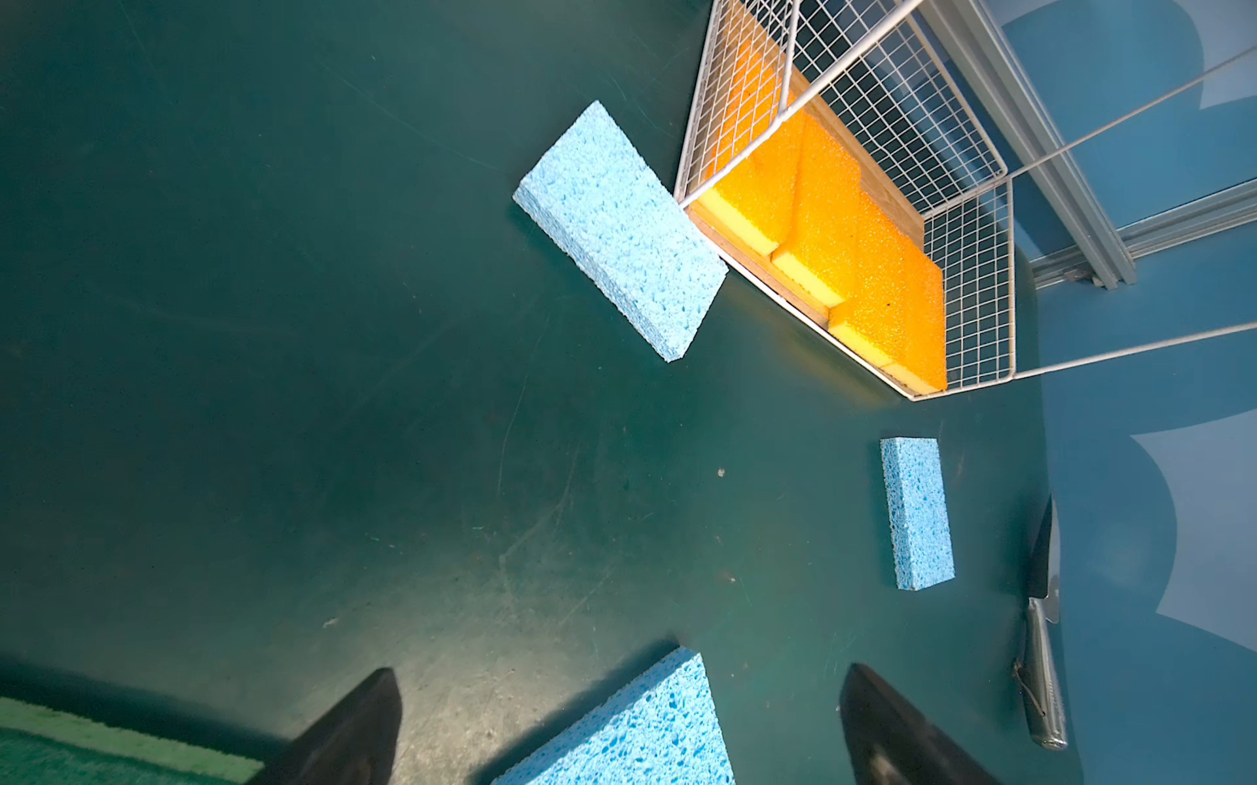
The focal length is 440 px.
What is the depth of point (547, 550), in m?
0.21
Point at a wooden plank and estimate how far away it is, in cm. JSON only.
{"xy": [757, 265], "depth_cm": 29.1}
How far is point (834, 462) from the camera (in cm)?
33.8
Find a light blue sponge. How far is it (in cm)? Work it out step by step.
Pixel: (591, 191)
Endpoints: (552, 147), (706, 310)
Span in pixels = √((706 - 552)² + (310 - 147)²) = 224 px
True span ≈ 11.5 cm
Distance from the camera = focal length × true span / span in pixels = 440 × 11.5 / 224 = 22.6 cm
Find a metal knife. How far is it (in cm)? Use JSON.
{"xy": [1036, 672], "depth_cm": 45.6}
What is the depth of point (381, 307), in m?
0.18
